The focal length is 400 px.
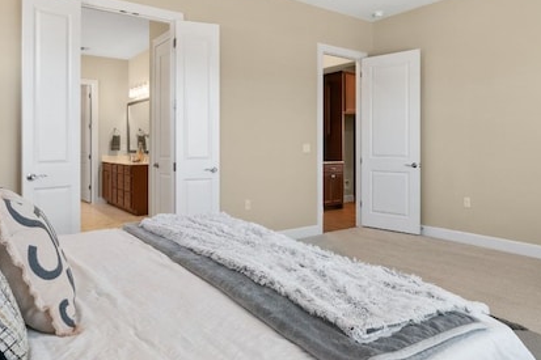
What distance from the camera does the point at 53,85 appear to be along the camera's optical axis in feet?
9.97

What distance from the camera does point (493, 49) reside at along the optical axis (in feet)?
14.7

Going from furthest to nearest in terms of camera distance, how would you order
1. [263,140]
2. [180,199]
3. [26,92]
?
[263,140] > [180,199] > [26,92]

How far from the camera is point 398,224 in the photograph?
17.3 feet

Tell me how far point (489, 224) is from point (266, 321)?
4279 millimetres

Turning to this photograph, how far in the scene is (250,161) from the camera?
14.7 ft

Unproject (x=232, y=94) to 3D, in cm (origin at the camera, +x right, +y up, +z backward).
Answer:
(-43, 95, -430)

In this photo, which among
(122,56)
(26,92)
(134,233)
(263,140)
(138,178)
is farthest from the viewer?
(122,56)

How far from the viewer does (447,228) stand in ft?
16.4

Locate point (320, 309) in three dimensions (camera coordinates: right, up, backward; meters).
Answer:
(0.13, -0.35, -1.12)

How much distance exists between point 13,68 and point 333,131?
5.40 metres

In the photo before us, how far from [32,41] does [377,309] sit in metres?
3.13

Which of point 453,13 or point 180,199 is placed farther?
point 453,13

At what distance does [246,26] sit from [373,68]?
77.4 inches

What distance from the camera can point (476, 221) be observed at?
475 centimetres

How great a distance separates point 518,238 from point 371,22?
3.30m

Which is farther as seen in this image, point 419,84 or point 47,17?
point 419,84

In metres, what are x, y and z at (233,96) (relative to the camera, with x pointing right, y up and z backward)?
(-0.41, 0.93, -4.31)

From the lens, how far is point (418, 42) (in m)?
5.12

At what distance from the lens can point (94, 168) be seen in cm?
738

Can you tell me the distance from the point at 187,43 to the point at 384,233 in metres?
3.37

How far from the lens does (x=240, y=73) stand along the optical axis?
4.36 m

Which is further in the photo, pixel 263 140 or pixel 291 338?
pixel 263 140
